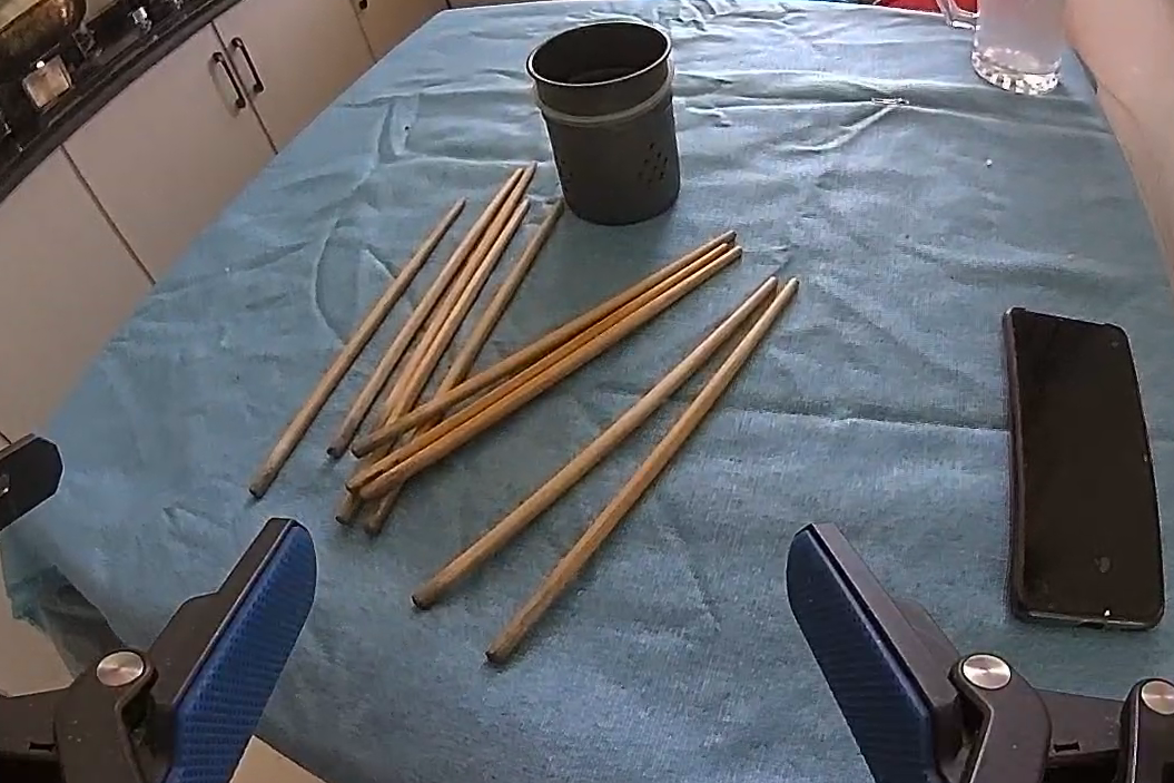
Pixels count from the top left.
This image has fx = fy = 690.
1. If the black phone gets towed away from the middle of the image, which side goes first, right or left?
1. right 2. left
1
2. Imagine wiping the image blank with a sideways stroke beginning at the right border. Does the black phone vanish ahead of the centre point?
1. no 2. yes
2
